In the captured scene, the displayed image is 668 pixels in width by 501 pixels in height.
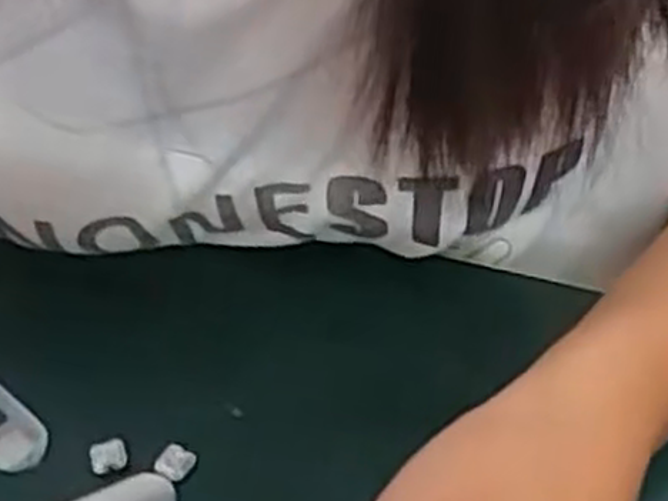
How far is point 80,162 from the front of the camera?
306mm

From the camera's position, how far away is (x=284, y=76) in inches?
11.32

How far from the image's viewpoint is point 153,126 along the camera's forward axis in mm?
298

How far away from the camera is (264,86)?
29.0 cm

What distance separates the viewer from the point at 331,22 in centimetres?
27.3

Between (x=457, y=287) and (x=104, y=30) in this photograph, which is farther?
(x=457, y=287)

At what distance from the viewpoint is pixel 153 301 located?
37.2 centimetres

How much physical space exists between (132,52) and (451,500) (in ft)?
0.461

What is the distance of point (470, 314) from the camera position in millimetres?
346

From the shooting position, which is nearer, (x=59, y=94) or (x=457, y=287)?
(x=59, y=94)

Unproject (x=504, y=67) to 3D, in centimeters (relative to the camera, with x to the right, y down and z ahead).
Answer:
(4.2, -4.5, 26.4)

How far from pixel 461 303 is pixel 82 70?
14.3 cm

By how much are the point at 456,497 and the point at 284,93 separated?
0.400 feet

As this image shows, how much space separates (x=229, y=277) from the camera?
0.373 m

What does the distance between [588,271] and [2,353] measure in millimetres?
220

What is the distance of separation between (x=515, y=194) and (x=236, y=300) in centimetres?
10.4

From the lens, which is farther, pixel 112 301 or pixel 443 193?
pixel 112 301

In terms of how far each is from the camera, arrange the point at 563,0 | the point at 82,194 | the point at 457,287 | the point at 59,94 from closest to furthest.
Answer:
the point at 563,0 < the point at 59,94 < the point at 82,194 < the point at 457,287

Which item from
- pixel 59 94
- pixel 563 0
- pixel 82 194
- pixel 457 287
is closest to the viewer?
pixel 563 0

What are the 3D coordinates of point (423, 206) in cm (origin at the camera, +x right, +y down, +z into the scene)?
(2.8, -1.4, 32.8)

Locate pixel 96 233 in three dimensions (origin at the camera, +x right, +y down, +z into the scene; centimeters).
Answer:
(-7.4, -0.5, 33.5)

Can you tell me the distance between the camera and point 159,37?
277 millimetres

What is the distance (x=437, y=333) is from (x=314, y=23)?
119 millimetres
